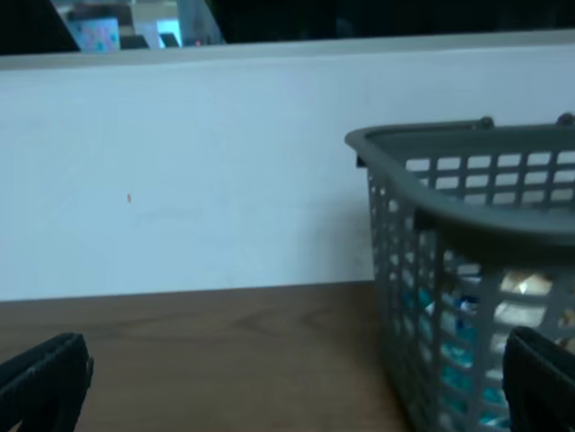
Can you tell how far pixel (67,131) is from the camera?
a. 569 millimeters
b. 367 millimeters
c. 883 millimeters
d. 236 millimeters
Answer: a. 569 millimeters
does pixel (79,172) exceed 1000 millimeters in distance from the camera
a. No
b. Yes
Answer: a. No
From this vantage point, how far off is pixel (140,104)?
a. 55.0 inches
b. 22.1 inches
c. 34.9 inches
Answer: b. 22.1 inches
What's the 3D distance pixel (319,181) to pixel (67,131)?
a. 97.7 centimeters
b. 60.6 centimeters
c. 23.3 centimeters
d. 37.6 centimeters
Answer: d. 37.6 centimeters
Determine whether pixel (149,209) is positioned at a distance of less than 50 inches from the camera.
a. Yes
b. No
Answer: a. Yes
